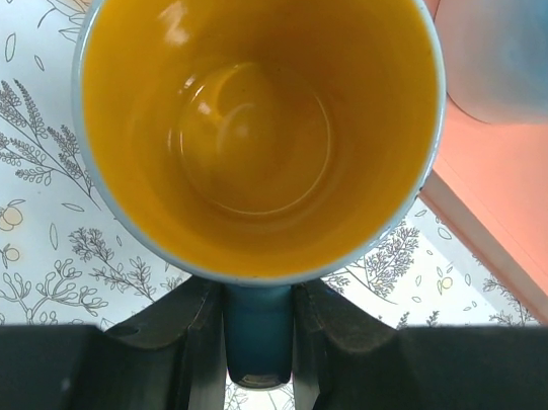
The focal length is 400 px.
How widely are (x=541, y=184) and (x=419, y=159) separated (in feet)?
0.568

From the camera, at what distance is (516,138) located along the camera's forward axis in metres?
0.217

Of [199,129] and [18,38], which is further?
[18,38]

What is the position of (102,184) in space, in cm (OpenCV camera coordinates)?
(-3.8, -0.5, 8.8)

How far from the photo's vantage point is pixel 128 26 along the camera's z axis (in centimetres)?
9.5

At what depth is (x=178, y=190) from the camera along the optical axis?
0.427 ft

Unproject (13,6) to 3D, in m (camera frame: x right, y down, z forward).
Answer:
(-0.119, -0.091, 0.178)

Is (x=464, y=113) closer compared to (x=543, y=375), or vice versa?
(x=543, y=375)

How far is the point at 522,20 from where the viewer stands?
14.3cm

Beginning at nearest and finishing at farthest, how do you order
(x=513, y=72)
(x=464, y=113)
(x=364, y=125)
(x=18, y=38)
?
1. (x=364, y=125)
2. (x=513, y=72)
3. (x=18, y=38)
4. (x=464, y=113)

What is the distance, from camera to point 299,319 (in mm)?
97

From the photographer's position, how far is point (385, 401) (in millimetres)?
42

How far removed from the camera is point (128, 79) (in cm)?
10.3

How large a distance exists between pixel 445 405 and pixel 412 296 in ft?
0.749

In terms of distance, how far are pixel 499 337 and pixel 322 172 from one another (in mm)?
117

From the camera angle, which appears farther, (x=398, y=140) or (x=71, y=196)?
(x=71, y=196)

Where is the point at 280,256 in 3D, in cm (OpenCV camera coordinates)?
(0.2, 1.4, 10.6)

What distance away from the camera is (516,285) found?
24.4 cm

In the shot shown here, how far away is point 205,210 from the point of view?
5.38 inches

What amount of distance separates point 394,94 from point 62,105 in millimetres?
159

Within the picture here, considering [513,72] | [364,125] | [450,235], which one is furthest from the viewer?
[450,235]

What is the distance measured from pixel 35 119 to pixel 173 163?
10.1 cm
